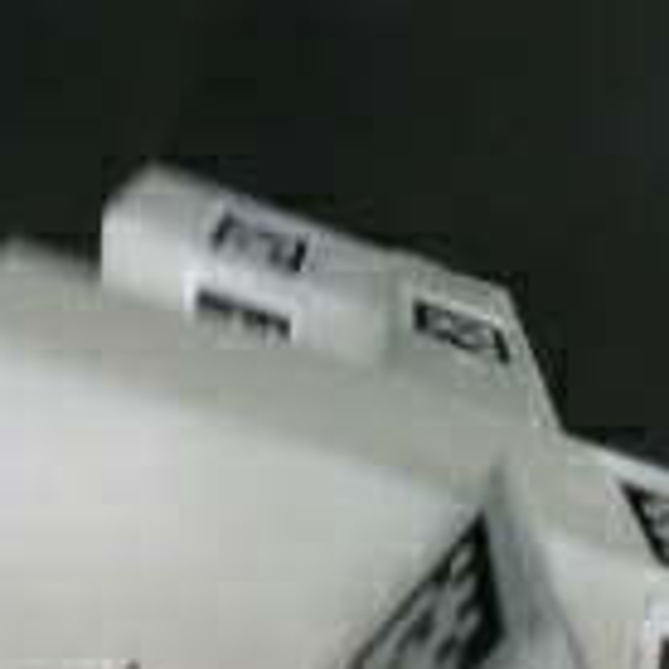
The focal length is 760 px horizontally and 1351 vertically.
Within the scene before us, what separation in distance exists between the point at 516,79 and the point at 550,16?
0.038 feet

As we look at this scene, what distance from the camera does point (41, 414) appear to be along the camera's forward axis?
98mm

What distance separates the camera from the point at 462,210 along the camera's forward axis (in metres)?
0.19

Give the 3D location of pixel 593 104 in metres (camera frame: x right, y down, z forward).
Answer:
(0.064, -0.032, 0.184)

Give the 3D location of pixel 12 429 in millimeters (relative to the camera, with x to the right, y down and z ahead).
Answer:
(-39, 6, 98)

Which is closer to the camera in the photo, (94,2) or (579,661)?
(579,661)

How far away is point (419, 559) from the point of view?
9.3cm

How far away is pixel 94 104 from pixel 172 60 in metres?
0.02

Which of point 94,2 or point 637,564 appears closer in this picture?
point 637,564

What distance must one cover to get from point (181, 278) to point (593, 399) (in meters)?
0.10

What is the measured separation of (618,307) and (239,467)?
0.12 meters

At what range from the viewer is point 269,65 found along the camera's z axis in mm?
191

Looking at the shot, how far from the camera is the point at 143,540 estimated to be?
3.90 inches

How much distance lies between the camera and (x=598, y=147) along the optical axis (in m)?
0.18

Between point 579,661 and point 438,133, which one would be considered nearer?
point 579,661

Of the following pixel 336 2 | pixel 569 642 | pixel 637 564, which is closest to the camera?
pixel 569 642

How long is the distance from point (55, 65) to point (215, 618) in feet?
0.40

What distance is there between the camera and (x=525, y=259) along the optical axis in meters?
0.19

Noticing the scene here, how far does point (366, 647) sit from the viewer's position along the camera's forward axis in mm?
90

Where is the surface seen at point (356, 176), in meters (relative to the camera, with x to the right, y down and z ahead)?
(0.005, -0.022, 0.192)

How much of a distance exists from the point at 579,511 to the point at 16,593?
7.3 centimetres

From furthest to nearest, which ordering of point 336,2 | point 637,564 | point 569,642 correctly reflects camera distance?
point 336,2, point 637,564, point 569,642

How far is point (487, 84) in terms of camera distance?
0.19 metres
